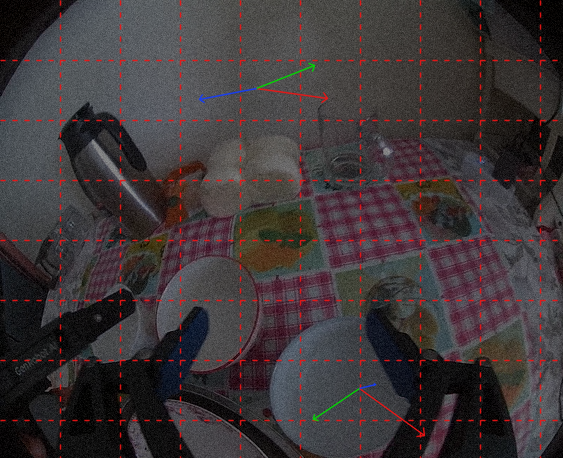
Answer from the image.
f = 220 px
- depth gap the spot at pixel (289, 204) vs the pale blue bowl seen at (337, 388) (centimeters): 15.8
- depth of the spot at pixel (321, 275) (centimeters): 23.8
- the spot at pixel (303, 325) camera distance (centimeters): 21.3
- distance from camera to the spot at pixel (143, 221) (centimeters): 33.4
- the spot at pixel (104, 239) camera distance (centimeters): 39.6
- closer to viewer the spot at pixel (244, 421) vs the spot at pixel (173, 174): spot at pixel (244, 421)
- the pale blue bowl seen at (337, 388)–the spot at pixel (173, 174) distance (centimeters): 42.3
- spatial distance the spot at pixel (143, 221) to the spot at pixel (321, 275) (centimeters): 32.6
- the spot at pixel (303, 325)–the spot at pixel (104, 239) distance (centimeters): 51.1
